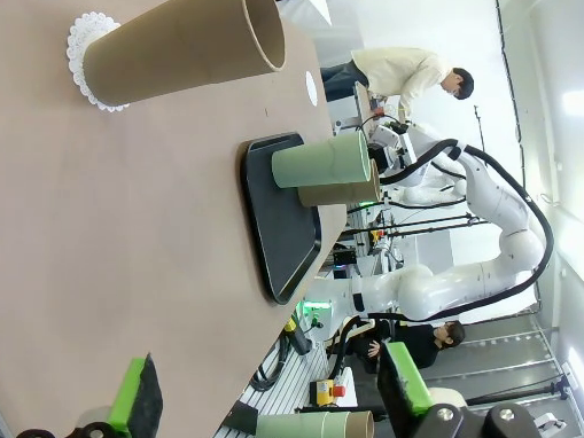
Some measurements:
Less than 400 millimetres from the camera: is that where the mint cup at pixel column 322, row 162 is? No
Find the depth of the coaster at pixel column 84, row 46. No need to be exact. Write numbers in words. Three hundred seven millimetres
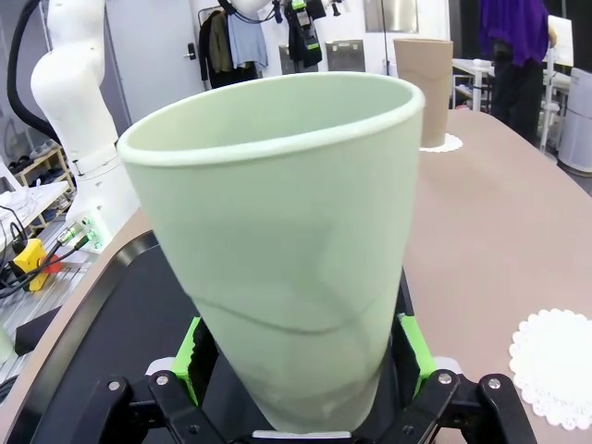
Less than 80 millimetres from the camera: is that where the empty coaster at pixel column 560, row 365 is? No
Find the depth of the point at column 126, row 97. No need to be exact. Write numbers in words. Three thousand five hundred thirty-six millimetres
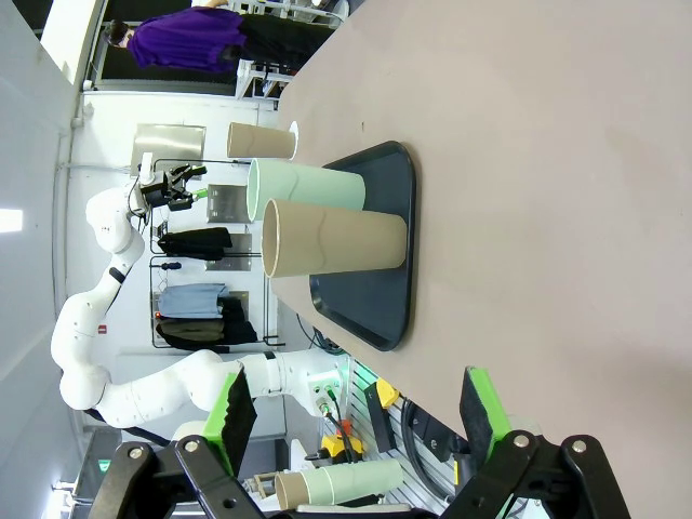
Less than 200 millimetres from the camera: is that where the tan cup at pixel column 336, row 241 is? No
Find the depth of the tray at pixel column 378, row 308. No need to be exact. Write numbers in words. Five hundred eighteen millimetres
